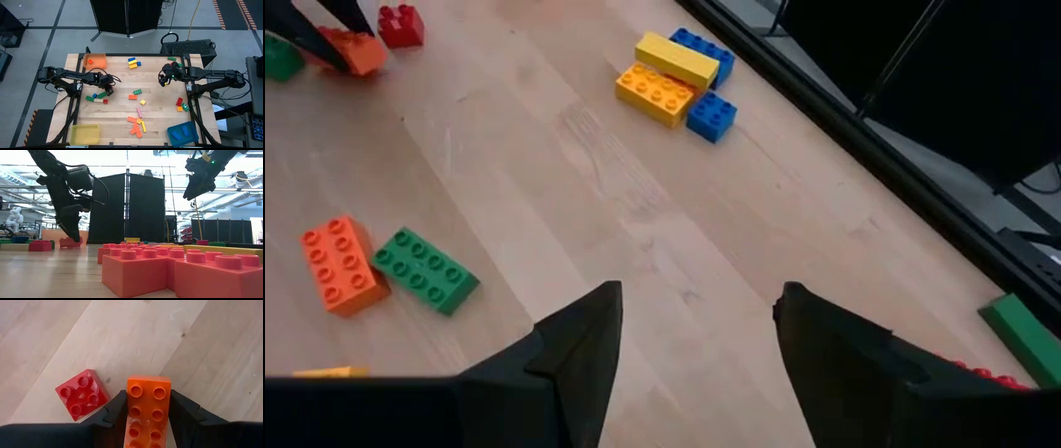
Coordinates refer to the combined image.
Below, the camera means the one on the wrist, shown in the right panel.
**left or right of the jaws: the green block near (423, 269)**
left

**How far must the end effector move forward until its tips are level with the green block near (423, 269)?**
about 0.149 metres

